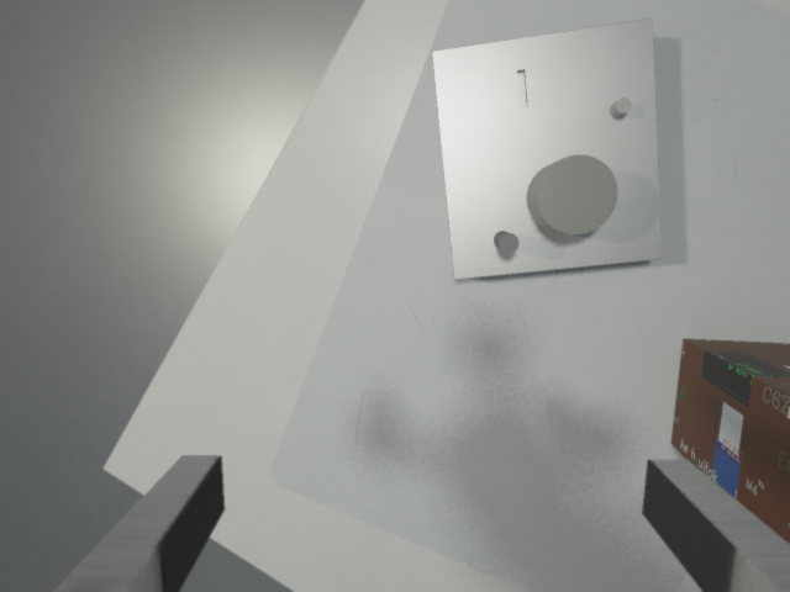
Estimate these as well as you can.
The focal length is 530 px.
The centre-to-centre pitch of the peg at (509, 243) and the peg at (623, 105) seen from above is 9.9cm.
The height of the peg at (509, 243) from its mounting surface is 3.8cm.
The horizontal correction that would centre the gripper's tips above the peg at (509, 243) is 5.5cm.
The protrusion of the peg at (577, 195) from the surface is 4.0cm.
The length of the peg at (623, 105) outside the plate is 1.3cm.
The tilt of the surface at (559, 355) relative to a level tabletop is 0 degrees.
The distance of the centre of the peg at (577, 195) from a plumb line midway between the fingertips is 9.8cm.
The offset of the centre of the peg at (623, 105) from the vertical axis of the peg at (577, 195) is 5.8cm.
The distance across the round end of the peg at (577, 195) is 4.2cm.
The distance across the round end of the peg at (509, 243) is 1.1cm.
